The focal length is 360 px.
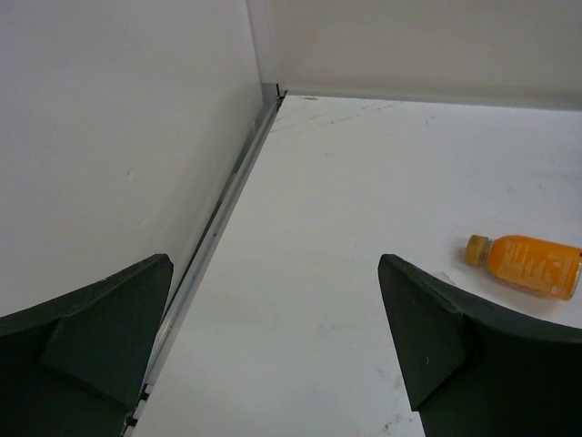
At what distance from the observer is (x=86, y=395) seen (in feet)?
0.28

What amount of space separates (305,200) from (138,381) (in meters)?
0.48

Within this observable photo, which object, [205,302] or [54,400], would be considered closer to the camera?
[54,400]

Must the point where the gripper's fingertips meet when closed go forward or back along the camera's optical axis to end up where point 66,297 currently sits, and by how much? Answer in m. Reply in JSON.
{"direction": "back", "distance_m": 0.055}

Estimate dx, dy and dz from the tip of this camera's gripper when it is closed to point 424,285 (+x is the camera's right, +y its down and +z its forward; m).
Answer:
(0.045, 0.002, -0.044)

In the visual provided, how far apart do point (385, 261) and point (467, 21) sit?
64.2 centimetres

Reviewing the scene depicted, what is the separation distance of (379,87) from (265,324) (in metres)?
0.55

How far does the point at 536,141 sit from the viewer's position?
60.3 centimetres

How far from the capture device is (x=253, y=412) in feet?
1.32

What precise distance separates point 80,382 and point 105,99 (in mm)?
372

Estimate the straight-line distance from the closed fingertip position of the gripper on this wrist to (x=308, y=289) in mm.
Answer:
344

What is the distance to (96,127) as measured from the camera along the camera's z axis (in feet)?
1.22

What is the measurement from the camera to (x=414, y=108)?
0.69 m

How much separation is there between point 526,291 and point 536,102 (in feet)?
1.36

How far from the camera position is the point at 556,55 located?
23.95 inches

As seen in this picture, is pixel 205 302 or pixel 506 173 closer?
pixel 205 302

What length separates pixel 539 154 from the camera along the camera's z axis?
23.03 inches

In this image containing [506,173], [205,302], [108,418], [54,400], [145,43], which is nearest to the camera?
[54,400]

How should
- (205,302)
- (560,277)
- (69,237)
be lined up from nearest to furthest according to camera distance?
(69,237)
(560,277)
(205,302)

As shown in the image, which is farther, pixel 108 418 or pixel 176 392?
pixel 176 392

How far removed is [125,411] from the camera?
10.6 centimetres

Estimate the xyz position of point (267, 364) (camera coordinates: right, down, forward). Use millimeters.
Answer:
(-31, 171, 431)

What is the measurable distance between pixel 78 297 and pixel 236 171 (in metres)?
0.64

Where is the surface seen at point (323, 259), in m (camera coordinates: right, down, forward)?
(0.043, 0.050, 0.510)

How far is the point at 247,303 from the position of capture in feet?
1.58

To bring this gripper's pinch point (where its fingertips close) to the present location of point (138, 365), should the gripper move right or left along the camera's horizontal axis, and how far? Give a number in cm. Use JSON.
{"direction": "left", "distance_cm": 4.4}

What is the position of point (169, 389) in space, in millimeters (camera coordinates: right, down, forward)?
(-150, 200, 427)
